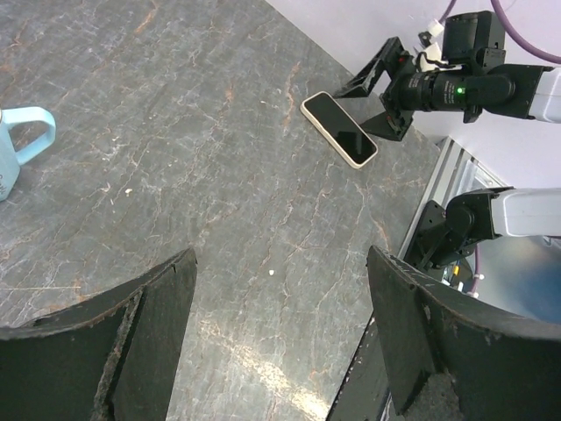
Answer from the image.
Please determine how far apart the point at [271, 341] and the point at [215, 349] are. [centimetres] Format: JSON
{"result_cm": 6.7}

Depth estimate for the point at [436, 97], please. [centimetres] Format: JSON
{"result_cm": 47.8}

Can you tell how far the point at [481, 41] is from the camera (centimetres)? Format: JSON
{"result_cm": 42.2}

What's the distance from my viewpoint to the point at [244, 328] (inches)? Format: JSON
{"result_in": 15.8}

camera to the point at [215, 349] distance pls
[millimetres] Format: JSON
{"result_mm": 379}

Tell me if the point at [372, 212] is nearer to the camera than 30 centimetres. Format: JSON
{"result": false}

